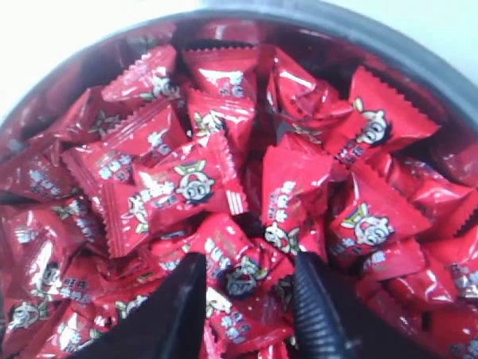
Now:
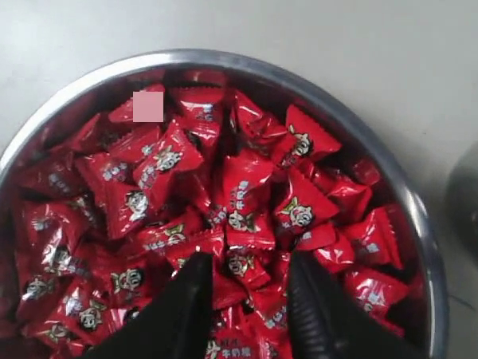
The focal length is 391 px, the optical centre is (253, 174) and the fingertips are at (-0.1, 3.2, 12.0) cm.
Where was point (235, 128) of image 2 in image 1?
[275, 105]
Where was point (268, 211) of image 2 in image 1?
[323, 224]
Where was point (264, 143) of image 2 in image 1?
[316, 127]
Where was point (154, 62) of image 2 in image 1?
[161, 12]
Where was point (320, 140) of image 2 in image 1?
[404, 119]
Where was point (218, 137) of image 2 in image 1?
[252, 119]
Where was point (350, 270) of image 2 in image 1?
[444, 310]
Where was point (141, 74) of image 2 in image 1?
[144, 31]
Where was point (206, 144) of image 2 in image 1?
[236, 131]
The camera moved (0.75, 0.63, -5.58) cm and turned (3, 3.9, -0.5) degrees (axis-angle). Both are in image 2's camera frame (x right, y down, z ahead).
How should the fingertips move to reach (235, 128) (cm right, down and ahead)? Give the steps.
Same point in image 1: (275, 105)
Lens distortion: small
With the camera's turn undone = (275, 105) rotated by (-3, -3.9, 0.5) degrees = (249, 126)
Parallax in x = 249 - 235 = 14 px
Pixels from centre = 249 - 253 = -4 px
Depth = (focal length · move right - pixels from centre · move ahead) / parallax = (391 · 0.75 - (-4) · (-5.58)) / 14 = (293.25 - 22.32) / 14 = 270.93 / 14 = 19.4 cm
Right of the camera = (x - centre x) · depth / focal length = (235 - 253) · 19.4 / 391 = -0.9 cm
Down from the camera = (y - centre y) · depth / focal length = (128 - 174) · 19.4 / 391 = -2.3 cm
From the fingertips = (right, down, depth) - fingertips = (-0.9, -2.3, 19.4) - (-0.1, 3.2, 12.0) = (-0.8, -5.5, 7.4) cm
Would the fingertips close on that exact spot? no
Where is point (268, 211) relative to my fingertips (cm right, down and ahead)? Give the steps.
Same point in image 1: (323, 224)
Lens distortion: small
With the camera's turn undone = (323, 224) rotated by (-3, -3.9, 0.5) degrees = (296, 245)
Parallax in y = 245 - 211 = 34 px
Pixels from centre = 245 - 174 = 71 px
Depth = (focal length · move down - pixels from centre · move ahead) / parallax = (391 · 0.63 - 71 · (-5.58)) / 34 = (246.33 - (-396.18)) / 34 = 642.51 / 34 = 18.9 cm
Right of the camera = (x - centre x) · depth / focal length = (268 - 253) · 18.9 / 391 = 0.7 cm
Down from the camera = (y - centre y) · depth / focal length = (211 - 174) · 18.9 / 391 = 1.8 cm
From the fingertips = (right, down, depth) - fingertips = (0.7, 1.8, 18.9) - (-0.1, 3.2, 12.0) = (0.8, -1.4, 6.9) cm
Would the fingertips close on that exact spot? no
